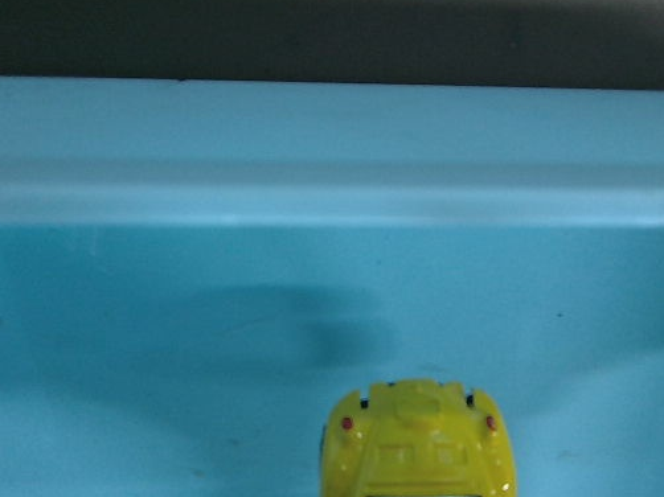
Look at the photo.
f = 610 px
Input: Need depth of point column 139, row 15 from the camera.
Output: approximately 15.2 centimetres
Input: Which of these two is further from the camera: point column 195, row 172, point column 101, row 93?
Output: point column 101, row 93
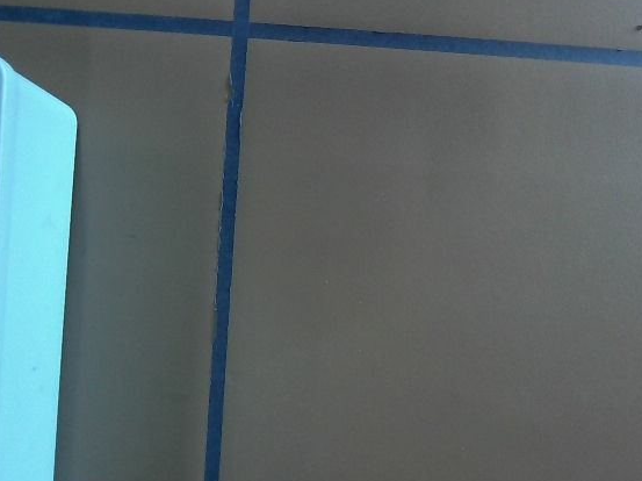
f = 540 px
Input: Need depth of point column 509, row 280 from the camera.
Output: approximately 36.5 centimetres
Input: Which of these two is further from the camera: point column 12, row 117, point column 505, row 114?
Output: point column 505, row 114
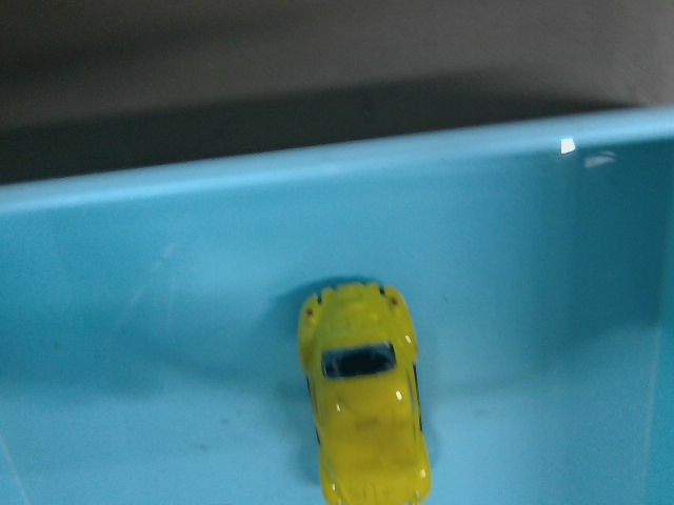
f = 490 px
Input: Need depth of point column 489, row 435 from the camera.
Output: approximately 23.1 centimetres
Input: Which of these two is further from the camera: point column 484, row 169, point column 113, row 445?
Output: point column 113, row 445
